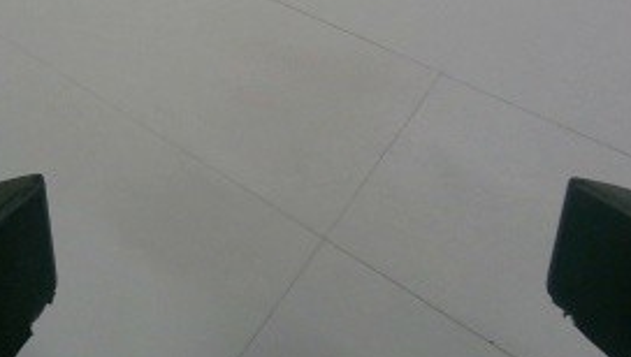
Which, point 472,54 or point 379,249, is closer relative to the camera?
point 379,249

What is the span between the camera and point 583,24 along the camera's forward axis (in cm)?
23.8

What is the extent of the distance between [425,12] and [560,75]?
0.211 ft

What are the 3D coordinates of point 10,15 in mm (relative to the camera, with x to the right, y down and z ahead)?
(-163, -88, 249)

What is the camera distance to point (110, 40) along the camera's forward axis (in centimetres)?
23.9

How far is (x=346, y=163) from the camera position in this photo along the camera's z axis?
0.206 metres

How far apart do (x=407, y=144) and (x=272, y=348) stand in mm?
96

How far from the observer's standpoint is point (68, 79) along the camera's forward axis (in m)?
0.228

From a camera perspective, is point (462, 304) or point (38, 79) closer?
point (462, 304)

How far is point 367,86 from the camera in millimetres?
224

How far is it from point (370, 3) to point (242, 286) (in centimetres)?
14.9

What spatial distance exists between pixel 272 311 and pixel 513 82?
13.9 cm

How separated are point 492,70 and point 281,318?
5.46 inches

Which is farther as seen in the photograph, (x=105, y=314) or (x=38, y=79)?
(x=38, y=79)

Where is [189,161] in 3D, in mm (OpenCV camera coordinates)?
(-53, -7, 207)

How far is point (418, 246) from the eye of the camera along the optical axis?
0.623ft

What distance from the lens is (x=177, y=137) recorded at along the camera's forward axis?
0.212 m

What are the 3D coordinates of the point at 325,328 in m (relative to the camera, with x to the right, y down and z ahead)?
(0.003, 0.051, 0.176)

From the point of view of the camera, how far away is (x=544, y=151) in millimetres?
208

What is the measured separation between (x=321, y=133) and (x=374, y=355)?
0.089 m

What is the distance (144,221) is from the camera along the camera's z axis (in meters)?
0.194

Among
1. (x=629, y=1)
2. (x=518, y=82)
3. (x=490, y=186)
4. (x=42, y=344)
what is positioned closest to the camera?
(x=42, y=344)

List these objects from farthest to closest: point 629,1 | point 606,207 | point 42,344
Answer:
1. point 629,1
2. point 42,344
3. point 606,207
